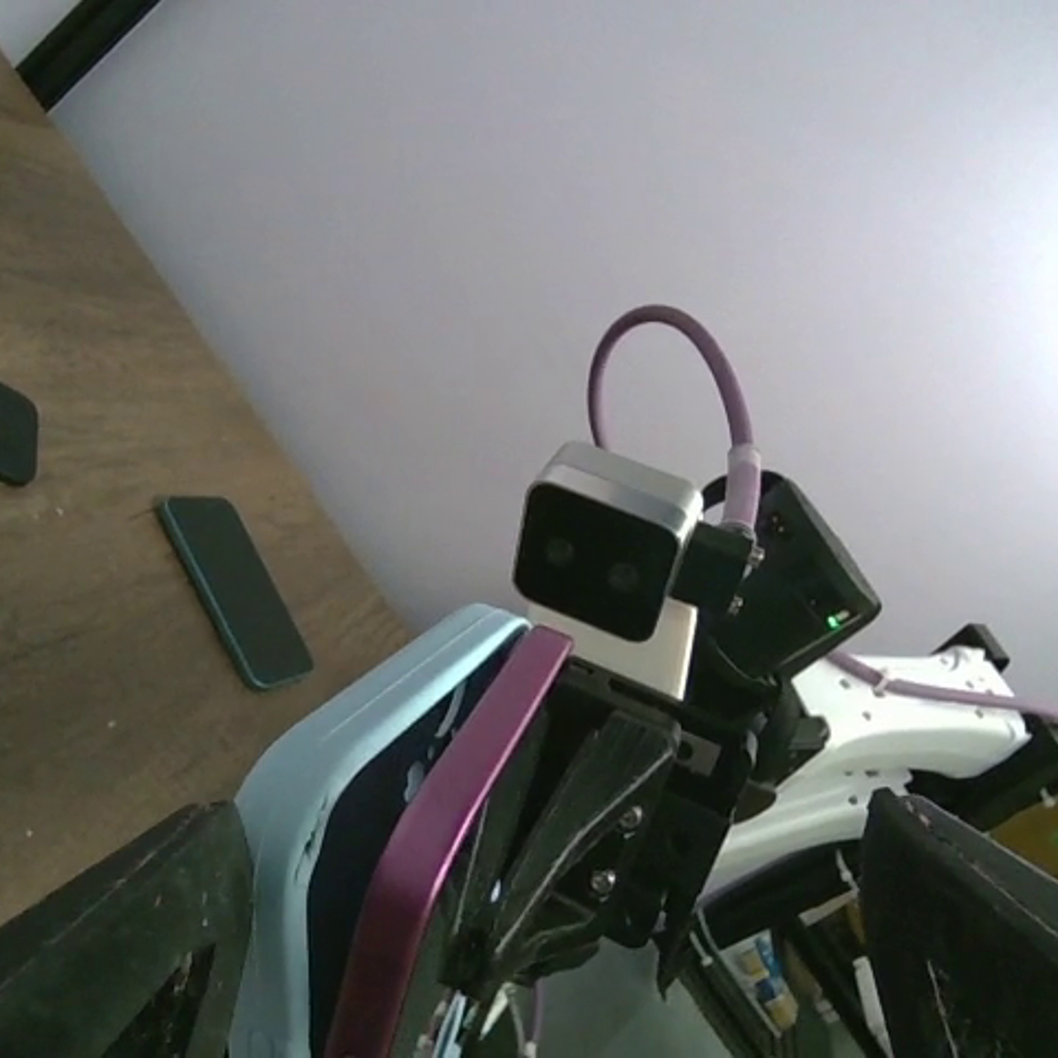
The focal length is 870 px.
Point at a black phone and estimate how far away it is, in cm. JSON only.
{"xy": [214, 545], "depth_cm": 59.9}
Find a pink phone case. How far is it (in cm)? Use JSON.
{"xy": [411, 876], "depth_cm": 9.5}
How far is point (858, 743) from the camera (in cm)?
40.8
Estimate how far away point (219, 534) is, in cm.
60.8
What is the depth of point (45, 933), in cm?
6.5
